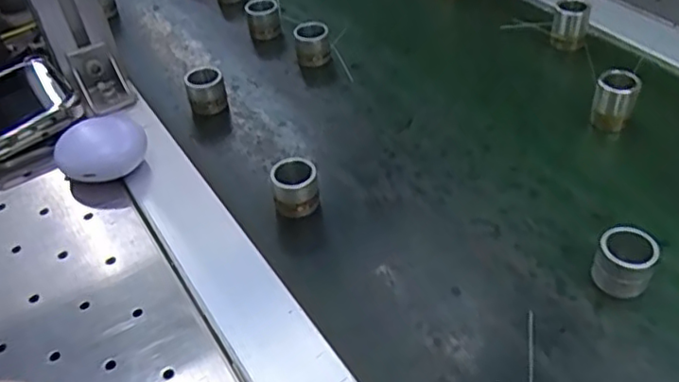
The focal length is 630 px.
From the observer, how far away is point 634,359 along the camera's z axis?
0.273m

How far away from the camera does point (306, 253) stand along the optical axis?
33.4 centimetres

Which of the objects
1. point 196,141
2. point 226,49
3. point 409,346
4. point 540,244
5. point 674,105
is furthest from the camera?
point 226,49

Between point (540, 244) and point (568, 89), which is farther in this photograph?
point (568, 89)

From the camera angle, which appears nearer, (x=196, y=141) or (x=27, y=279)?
(x=27, y=279)

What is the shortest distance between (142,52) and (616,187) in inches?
13.44

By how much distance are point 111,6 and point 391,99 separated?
0.828 feet

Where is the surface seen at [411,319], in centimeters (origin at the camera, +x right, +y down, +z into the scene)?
(3.4, 6.0, 29.5)

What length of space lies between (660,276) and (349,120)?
0.669ft

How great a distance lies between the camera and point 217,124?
1.378 ft

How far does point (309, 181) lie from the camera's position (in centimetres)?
34.1

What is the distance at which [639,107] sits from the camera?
37.5cm

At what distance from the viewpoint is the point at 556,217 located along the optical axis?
1.111 ft

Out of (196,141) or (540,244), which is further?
(196,141)

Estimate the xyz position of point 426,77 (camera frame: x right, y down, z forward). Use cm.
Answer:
(6.0, -7.8, 43.0)

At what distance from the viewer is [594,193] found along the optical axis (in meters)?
0.352

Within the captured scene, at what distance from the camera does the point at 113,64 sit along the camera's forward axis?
1.419ft

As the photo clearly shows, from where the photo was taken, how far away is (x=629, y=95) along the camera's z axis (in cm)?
36.6

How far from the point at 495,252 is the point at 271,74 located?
0.711ft

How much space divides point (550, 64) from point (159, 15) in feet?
1.019

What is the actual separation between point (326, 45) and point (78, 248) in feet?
0.716

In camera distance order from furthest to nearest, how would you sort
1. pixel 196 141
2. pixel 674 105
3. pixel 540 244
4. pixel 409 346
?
1. pixel 196 141
2. pixel 674 105
3. pixel 540 244
4. pixel 409 346

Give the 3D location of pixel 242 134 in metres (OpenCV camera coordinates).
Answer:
(-0.063, -0.037, 0.408)
